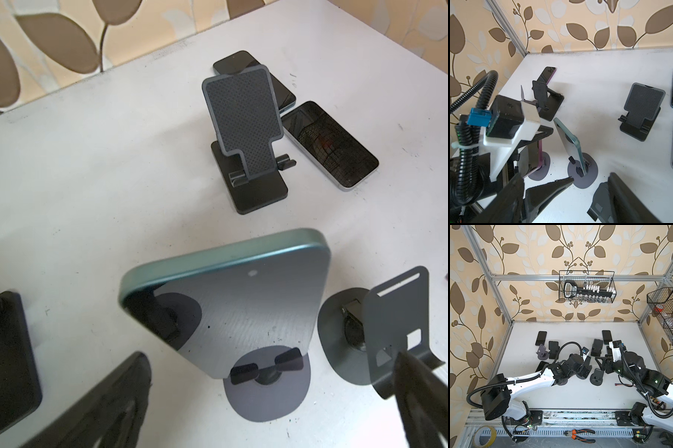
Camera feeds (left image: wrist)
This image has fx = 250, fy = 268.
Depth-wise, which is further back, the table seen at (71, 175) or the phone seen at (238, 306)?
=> table
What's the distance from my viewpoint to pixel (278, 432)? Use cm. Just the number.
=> 21.1
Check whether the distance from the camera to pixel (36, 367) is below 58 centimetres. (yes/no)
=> yes
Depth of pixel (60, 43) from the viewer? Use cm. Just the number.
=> 44.1
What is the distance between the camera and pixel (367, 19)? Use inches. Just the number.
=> 20.2
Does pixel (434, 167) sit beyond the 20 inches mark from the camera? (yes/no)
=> no
